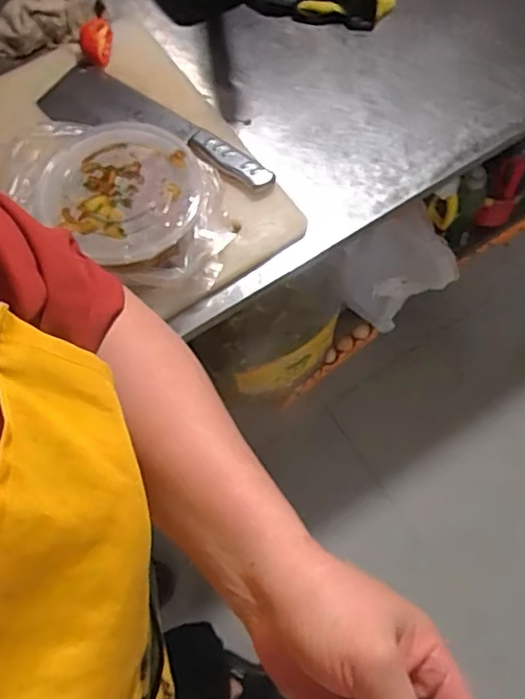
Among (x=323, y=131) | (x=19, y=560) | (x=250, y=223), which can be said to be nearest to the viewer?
(x=19, y=560)

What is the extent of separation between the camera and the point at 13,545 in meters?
0.229

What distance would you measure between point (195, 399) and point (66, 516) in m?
0.128

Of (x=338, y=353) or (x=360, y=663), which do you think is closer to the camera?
(x=360, y=663)

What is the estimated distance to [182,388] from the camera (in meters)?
0.368

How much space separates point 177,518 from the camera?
13.79 inches

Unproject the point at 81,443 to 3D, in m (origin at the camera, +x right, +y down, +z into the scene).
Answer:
(-0.079, 0.041, 0.273)

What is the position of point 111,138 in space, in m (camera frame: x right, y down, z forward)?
(-0.157, -0.220, 0.636)

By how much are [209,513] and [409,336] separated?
4.586 feet

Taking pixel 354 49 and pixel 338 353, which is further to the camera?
pixel 338 353

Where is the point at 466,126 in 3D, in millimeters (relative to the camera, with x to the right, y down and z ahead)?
(245, -268, 735)

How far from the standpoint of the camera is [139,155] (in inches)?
24.44

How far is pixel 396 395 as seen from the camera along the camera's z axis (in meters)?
1.660

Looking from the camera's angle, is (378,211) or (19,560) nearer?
(19,560)

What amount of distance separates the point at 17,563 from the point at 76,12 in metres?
0.758

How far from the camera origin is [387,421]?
165.4cm

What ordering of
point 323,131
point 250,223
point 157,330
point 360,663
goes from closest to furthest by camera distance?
point 360,663
point 157,330
point 250,223
point 323,131

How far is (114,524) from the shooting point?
0.902ft

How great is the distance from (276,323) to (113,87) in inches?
23.82

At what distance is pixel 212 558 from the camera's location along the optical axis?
332 mm

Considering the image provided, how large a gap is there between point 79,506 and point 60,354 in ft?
0.228

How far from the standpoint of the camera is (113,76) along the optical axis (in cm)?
75.5

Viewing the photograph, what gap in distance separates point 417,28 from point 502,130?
0.191 meters
